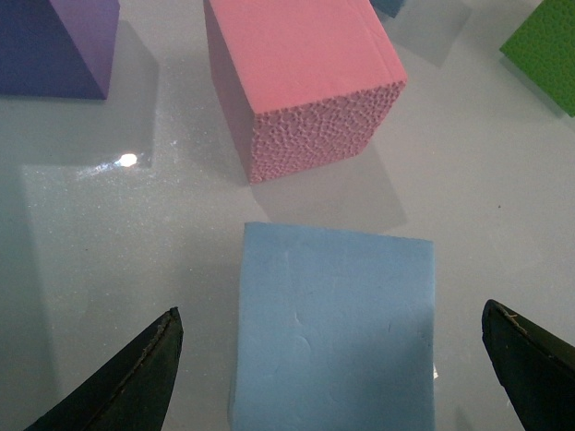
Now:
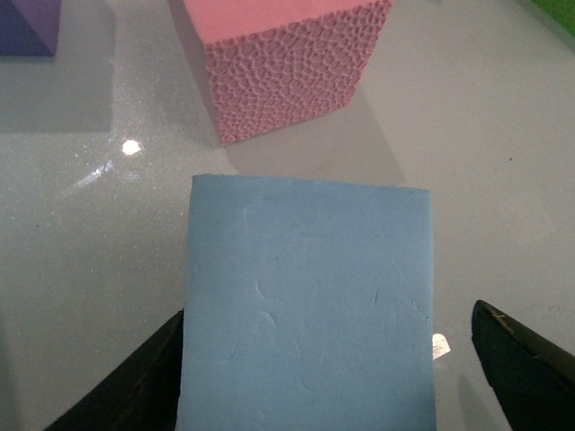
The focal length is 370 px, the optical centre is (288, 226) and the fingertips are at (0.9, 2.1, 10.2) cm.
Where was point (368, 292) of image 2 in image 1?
[383, 323]
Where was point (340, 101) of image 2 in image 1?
[354, 150]
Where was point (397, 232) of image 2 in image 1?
[407, 274]
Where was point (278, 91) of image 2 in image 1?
[305, 145]
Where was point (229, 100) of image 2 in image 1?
[264, 151]
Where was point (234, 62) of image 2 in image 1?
[275, 125]
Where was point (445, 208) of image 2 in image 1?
[442, 246]
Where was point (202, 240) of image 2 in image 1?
[251, 276]
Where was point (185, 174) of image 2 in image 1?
[215, 208]
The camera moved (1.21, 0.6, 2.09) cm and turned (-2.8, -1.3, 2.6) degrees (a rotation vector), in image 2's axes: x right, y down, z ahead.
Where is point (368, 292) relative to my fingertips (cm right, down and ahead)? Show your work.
Match in image 1: (383, 323)
Lens distortion: small
Without the rotation = (383, 323) rotated by (2.8, 1.3, -2.6) degrees = (395, 300)
Parallax in x = 395 - 368 = 27 px
Pixels from centre = 395 - 288 = 107 px
Depth = (focal length * move right - pixels from centre * move ahead) / parallax = (370 * 1.21 - 107 * 2.09) / 27 = (447.7 - 223.63) / 27 = 224.07 / 27 = 8.3 cm
Right of the camera = (x - centre x) * depth / focal length = (368 - 288) * 8.3 / 370 = 1.8 cm
Down from the camera = (y - centre y) * depth / focal length = (292 - 226) * 8.3 / 370 = 1.5 cm
From the fingertips = (right, down, depth) - fingertips = (1.8, 1.5, 8.3) - (0.9, 2.1, 10.2) = (0.9, -0.6, -1.9) cm
Between the fingers? maybe
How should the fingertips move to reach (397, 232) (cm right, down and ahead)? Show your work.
Match in image 1: (407, 274)
Lens distortion: small
Without the rotation = (407, 274) rotated by (2.8, 1.3, -2.6) degrees = (417, 250)
Parallax in x = 417 - 397 = 20 px
Pixels from centre = 417 - 288 = 129 px
Depth = (focal length * move right - pixels from centre * move ahead) / parallax = (370 * 1.21 - 129 * 2.09) / 20 = (447.7 - 269.61) / 20 = 178.09 / 20 = 8.9 cm
Right of the camera = (x - centre x) * depth / focal length = (397 - 288) * 8.9 / 370 = 2.6 cm
Down from the camera = (y - centre y) * depth / focal length = (232 - 226) * 8.9 / 370 = 0.1 cm
From the fingertips = (right, down, depth) - fingertips = (2.6, 0.1, 8.9) - (0.9, 2.1, 10.2) = (1.7, -2.0, -1.3) cm
Between the fingers? no
